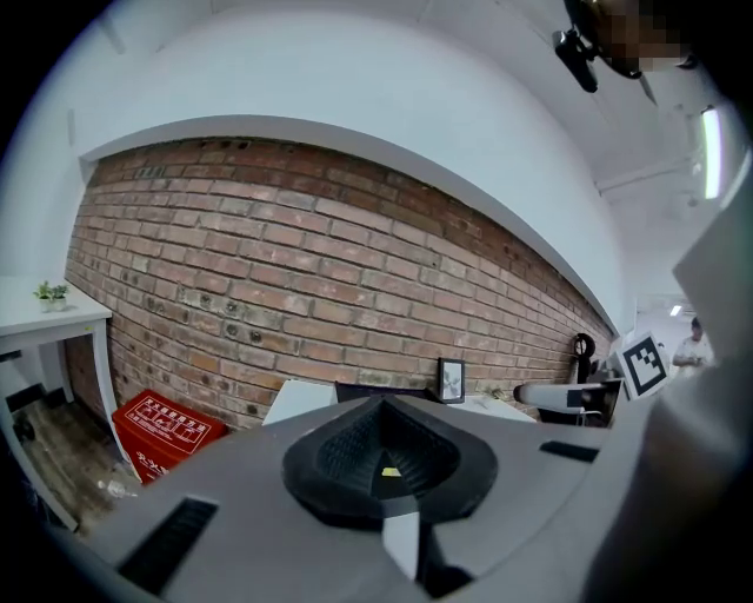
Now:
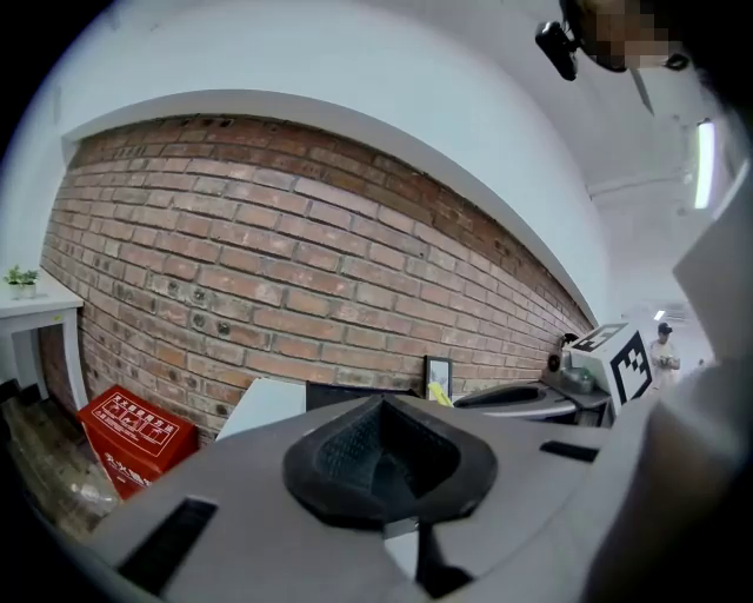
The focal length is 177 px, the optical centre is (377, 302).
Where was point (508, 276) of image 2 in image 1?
[518, 279]
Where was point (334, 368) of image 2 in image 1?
[356, 369]
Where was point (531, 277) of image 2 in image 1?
[541, 279]
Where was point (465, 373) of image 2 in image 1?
[477, 374]
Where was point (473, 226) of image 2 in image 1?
[482, 234]
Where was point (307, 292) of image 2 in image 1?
[331, 303]
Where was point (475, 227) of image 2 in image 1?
[484, 235]
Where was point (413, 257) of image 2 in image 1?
[426, 267]
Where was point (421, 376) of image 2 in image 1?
[436, 376]
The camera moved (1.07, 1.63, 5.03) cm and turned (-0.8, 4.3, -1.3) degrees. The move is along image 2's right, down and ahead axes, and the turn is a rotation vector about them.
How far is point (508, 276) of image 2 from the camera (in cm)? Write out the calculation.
Match in image 1: (518, 279)
Lens distortion: too large to triangulate
Estimated depth ≈ 66.6 cm
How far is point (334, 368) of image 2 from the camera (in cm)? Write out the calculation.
Match in image 1: (356, 369)
Lens distortion: small
With the camera's turn undone = (356, 369) rotated by (0.8, -4.3, 1.3) degrees = (341, 366)
Parallax in x = 341 - 334 = 7 px, too small to triangulate
Estimated depth ≈ 45.1 cm
